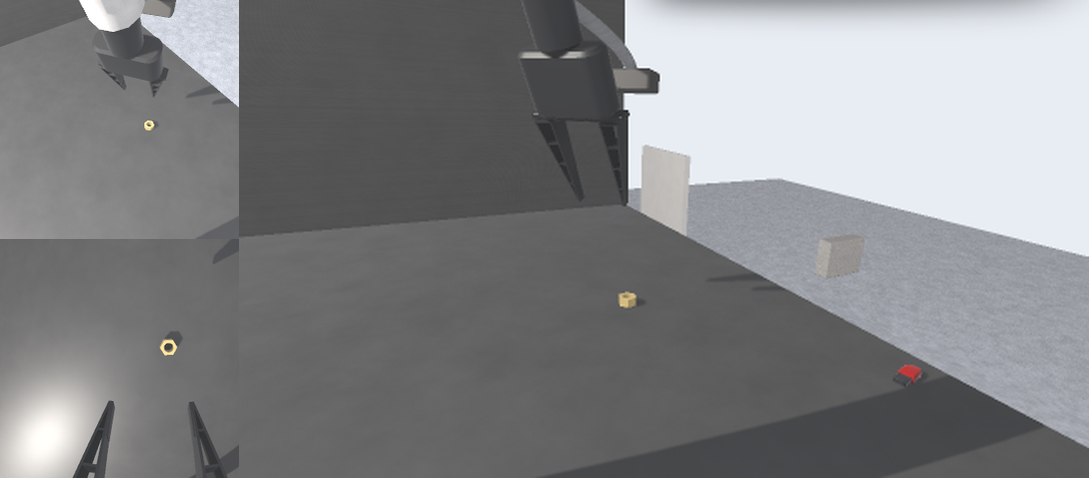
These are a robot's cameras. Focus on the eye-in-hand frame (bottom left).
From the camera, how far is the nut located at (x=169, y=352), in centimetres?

It's about 23.2 cm away.

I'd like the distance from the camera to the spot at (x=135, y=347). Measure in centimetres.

24.5 cm from the camera.

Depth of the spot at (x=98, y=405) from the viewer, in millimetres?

279 mm.

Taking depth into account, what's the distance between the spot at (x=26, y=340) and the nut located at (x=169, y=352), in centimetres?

21.7 cm

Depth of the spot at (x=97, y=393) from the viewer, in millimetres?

I'd estimate 274 mm.

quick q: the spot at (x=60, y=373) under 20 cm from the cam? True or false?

false

